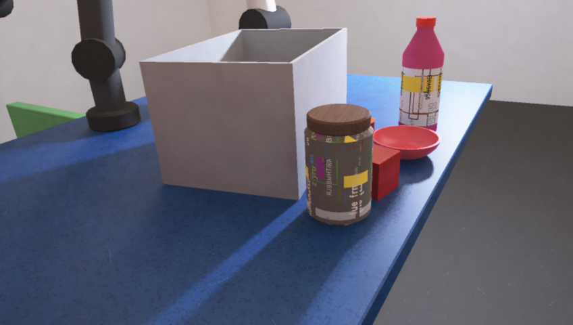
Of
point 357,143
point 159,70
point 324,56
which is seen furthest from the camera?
point 324,56

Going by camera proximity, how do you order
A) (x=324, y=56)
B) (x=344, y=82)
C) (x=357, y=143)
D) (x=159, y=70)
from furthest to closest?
(x=344, y=82) > (x=324, y=56) > (x=159, y=70) > (x=357, y=143)

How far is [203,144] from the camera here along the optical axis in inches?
20.83

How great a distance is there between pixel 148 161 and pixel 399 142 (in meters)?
0.400

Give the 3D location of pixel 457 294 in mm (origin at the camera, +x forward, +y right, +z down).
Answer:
(1408, 586, 452)

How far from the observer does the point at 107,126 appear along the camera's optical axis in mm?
789

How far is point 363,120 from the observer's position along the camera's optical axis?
415mm

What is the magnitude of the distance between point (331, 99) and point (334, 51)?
7.2cm

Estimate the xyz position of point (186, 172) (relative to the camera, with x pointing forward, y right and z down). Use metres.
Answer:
(0.558, -0.136, 0.014)

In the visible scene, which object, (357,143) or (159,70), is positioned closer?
(357,143)

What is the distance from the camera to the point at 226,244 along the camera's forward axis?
17.32 inches

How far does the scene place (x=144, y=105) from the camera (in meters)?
0.954

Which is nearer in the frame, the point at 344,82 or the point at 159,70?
the point at 159,70

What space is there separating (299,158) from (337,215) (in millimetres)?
93

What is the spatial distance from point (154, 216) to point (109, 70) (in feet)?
1.259

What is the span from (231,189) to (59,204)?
0.745 ft

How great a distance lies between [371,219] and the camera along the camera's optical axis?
0.468 m

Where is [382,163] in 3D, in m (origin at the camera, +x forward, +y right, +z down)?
(0.488, 0.113, 0.001)

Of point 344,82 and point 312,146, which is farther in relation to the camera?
point 344,82

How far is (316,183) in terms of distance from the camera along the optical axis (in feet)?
1.455

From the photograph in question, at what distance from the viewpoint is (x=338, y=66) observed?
2.194 ft

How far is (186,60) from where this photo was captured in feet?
1.967

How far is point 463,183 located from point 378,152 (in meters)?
1.795
